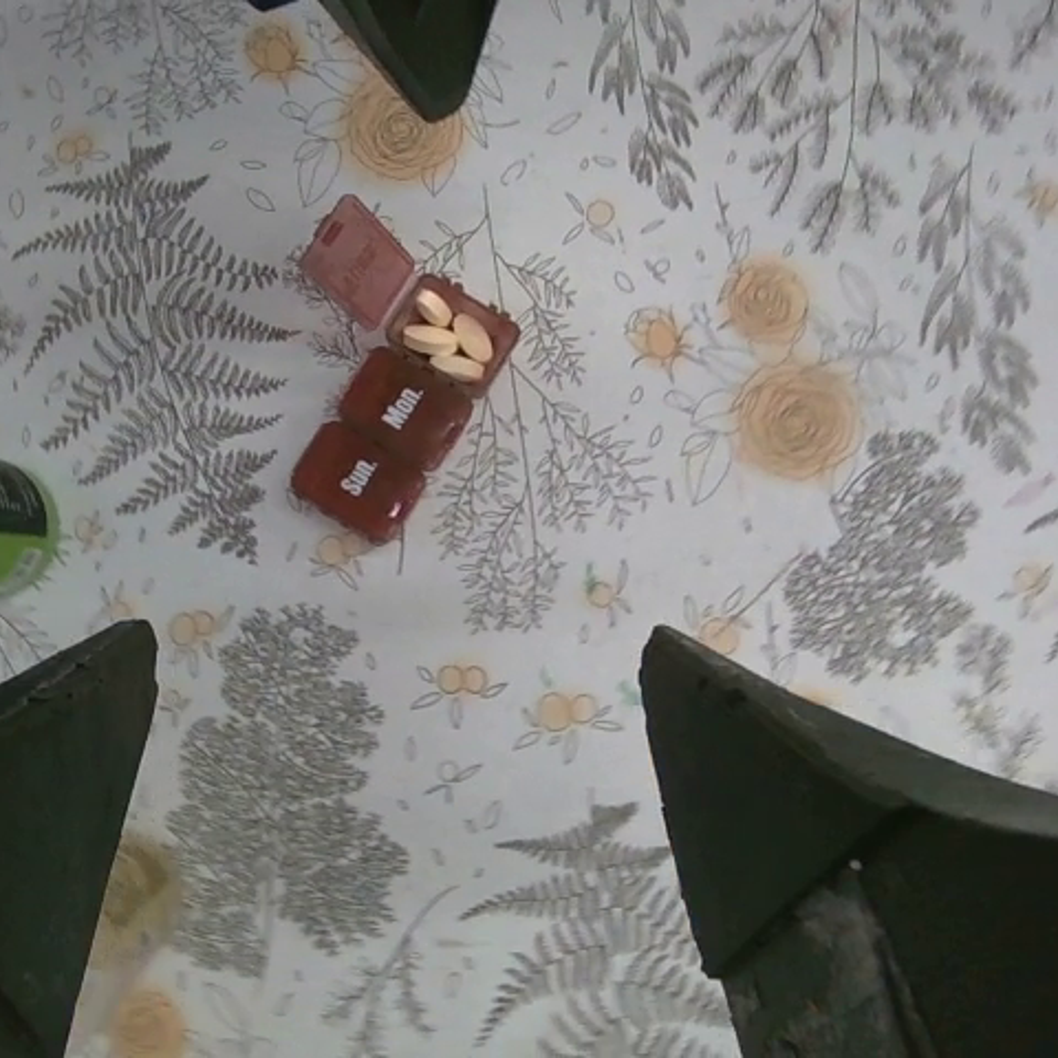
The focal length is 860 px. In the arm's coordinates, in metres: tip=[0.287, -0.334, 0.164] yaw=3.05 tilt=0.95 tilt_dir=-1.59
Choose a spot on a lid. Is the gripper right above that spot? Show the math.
Lid: at (353, 258)
Spot straight below the gripper: (441, 629)
Offset right in the picture ≈ -0.025 m
Offset up in the picture ≈ 0.113 m
Picture right, in the arm's axes = (cos(yaw), sin(yaw)) = (cos(3.05), sin(3.05)) = (-0.996, 0.091)
Picture up, in the arm's axes = (-sin(yaw), cos(yaw)) = (-0.091, -0.996)
Move = offset right × picture right + offset up × picture up = -0.025 × (-0.996, 0.091) + 0.113 × (-0.091, -0.996) = (0.015, -0.115) m
New position = tip + move = (0.287, -0.334) + (0.015, -0.115) = (0.302, -0.449) m
Length of the move = √(0.015² + (-0.115)²) = 0.116 m
Lined up (within 0.02 m)? 0.116 ≥ 0.02, so no
